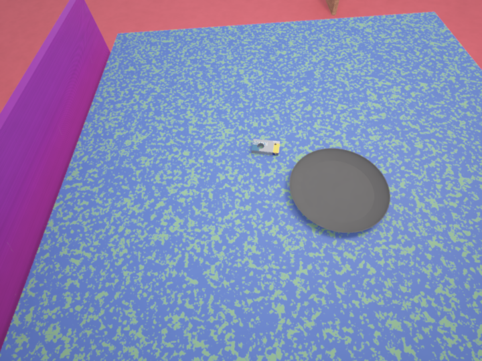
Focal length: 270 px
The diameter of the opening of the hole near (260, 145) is 17 mm.
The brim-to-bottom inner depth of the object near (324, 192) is 12 mm.
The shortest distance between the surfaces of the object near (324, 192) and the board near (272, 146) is 48 mm.
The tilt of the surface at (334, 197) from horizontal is 0 deg.
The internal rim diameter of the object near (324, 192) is 191 mm.
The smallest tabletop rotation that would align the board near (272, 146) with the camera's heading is 76 deg.
